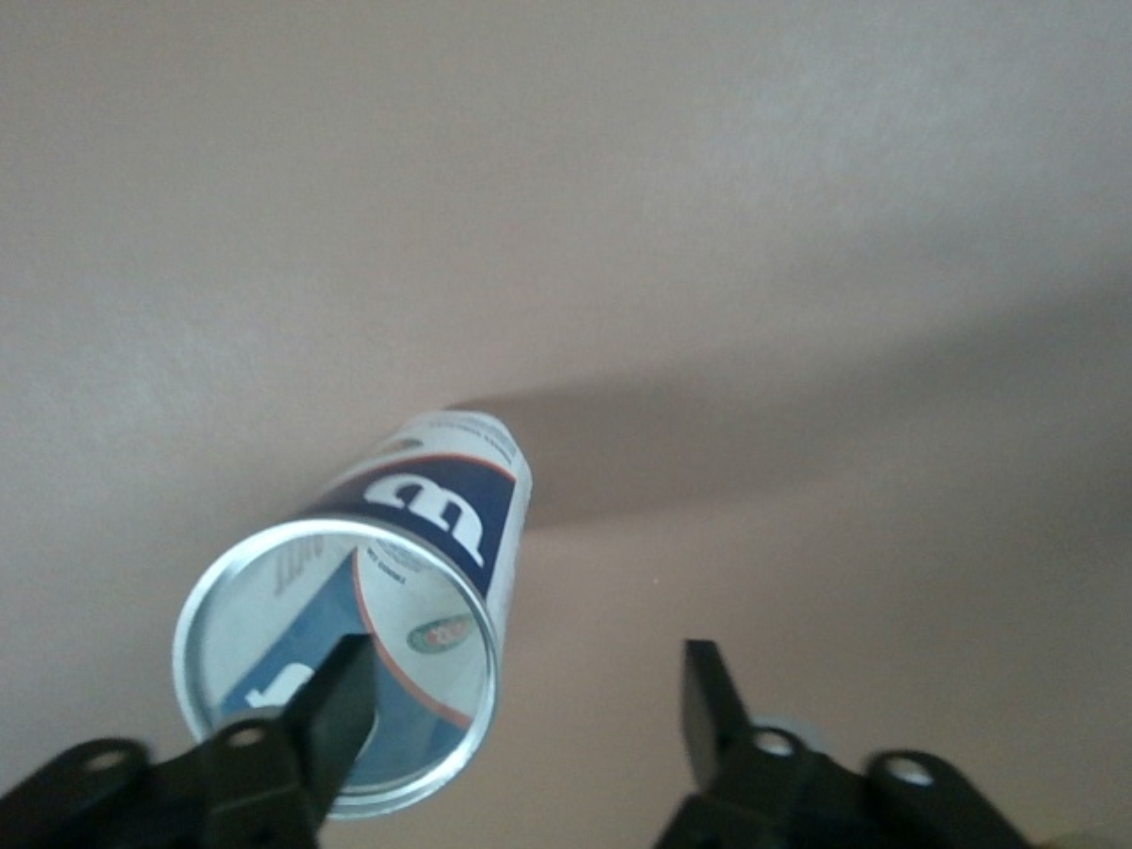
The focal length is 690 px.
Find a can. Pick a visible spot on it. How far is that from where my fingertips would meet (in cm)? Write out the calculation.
Where the fingertips would meet: at (528, 691), depth ≈ 16.4 cm
Can: at (434, 552), depth ≈ 15.8 cm
Ahead = object depth - fingertip depth = 15.8 - 16.4 = -0.6 cm
Right of the fingertips ≈ -2.1 cm
Down from the fingertips ≈ -3.4 cm
Straight-line distance = √(ahead² + right² + down²) = √((-0.6)² + (-2.1)² + (-3.4)²) = 4.0 cm
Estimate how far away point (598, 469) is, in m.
0.366
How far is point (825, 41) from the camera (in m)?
0.330
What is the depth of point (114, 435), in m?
0.360
